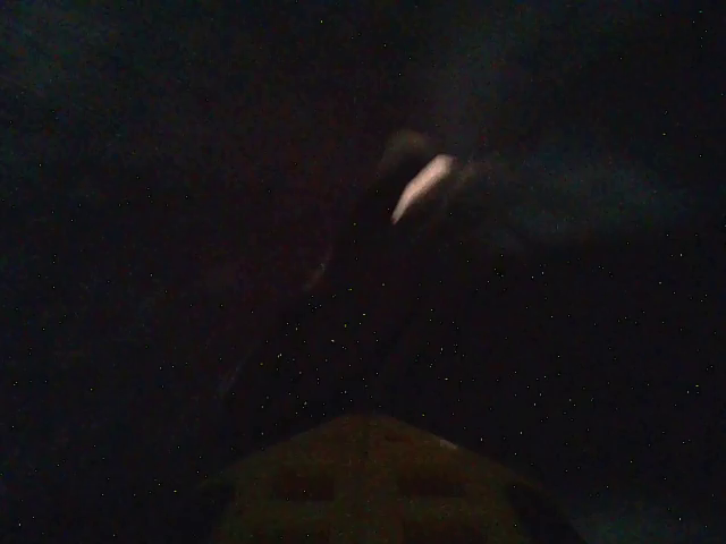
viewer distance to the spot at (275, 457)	72 mm.
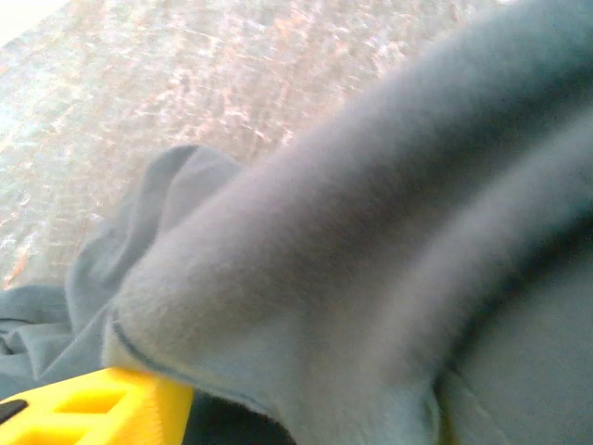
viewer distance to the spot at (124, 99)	400 mm.
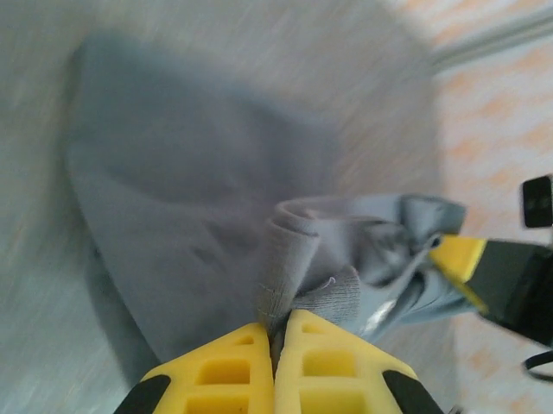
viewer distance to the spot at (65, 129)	190 mm.
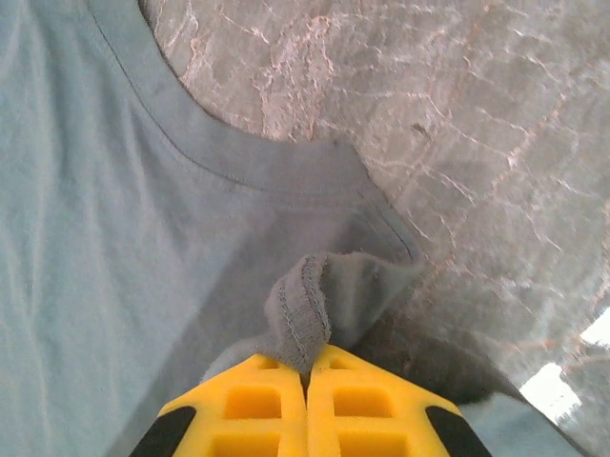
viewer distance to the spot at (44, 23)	230 mm.
